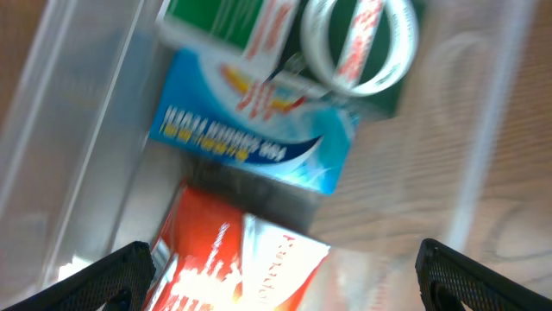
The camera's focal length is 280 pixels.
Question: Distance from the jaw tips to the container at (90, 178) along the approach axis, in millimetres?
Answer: 60mm

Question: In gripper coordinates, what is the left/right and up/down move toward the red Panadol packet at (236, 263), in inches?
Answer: left: 0.8in; down: 1.6in

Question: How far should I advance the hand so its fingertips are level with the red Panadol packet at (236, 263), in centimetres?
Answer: 3.3cm

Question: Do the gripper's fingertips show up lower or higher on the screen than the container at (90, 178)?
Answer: lower

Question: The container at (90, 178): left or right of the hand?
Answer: left

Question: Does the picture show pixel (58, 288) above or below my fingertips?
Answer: below

